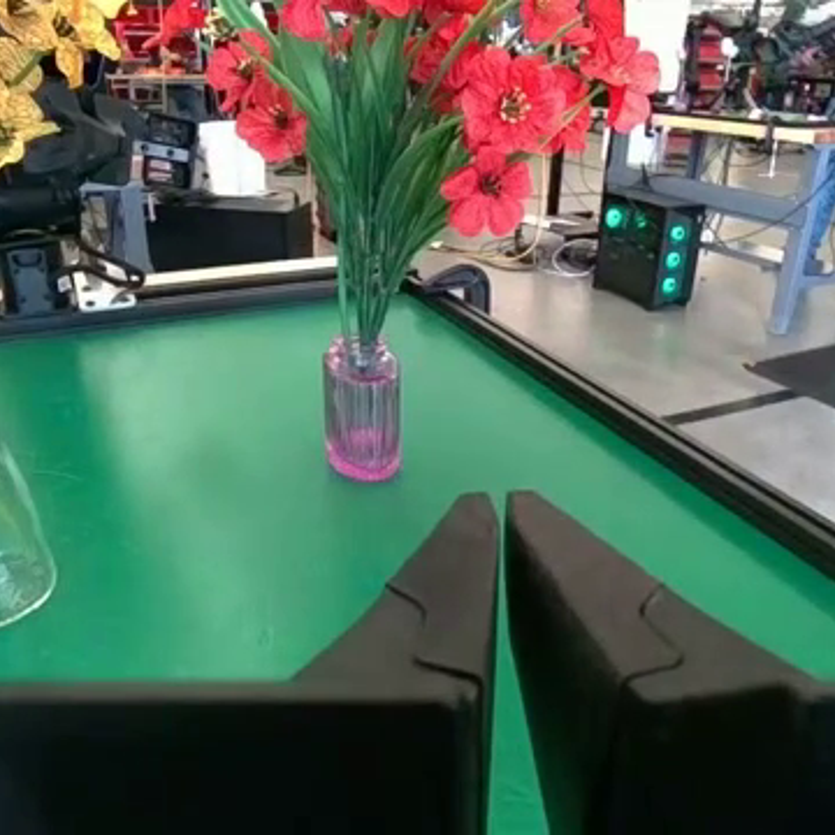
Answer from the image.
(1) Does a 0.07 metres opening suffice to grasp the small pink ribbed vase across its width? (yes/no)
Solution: Yes
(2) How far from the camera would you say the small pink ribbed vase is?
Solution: 0.433 metres
